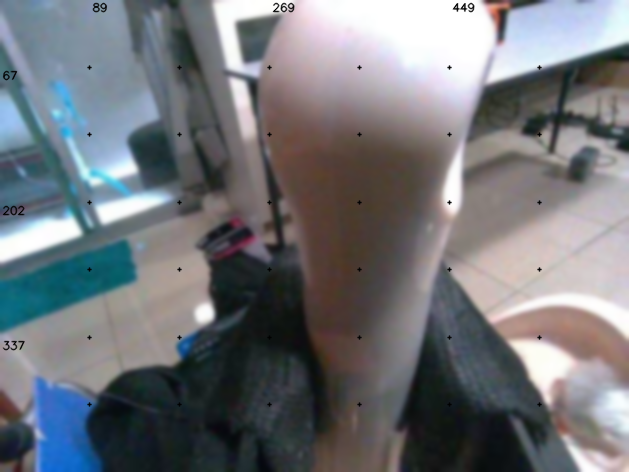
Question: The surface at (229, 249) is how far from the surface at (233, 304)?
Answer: A string stretched from the surface at (233, 304) to the surface at (229, 249) would measure 13.3 cm.

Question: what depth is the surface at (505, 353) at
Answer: The distance between the lens and the surface at (505, 353) is 6.1 cm.

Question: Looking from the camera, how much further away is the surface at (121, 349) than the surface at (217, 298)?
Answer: Relative to the surface at (217, 298), the surface at (121, 349) is further back by 24.0 cm.

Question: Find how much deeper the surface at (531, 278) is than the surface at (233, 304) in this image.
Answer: From the camera, the surface at (531, 278) is more distant than the surface at (233, 304) by 28.4 cm.

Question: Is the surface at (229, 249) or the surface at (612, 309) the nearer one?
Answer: Of the surface at (229, 249) and the surface at (612, 309), nearest the camera position is the surface at (612, 309).

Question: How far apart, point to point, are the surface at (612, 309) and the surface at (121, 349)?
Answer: The real-world distance between the surface at (612, 309) and the surface at (121, 349) is approximately 116.6 cm.

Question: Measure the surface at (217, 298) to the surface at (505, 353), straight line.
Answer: The distance separating the surface at (217, 298) and the surface at (505, 353) is roughly 90.3 cm.

